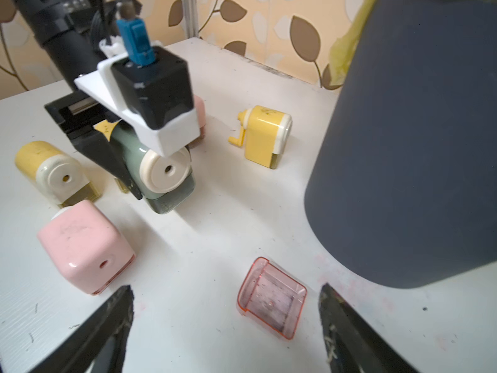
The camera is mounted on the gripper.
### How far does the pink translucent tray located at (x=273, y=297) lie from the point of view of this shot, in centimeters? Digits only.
24

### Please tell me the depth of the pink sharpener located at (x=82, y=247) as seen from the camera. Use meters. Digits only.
0.19

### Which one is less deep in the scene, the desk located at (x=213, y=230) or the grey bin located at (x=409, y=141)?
grey bin

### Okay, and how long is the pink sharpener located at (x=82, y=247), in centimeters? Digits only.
8

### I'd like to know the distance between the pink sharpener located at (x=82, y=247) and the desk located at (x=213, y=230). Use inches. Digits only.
6

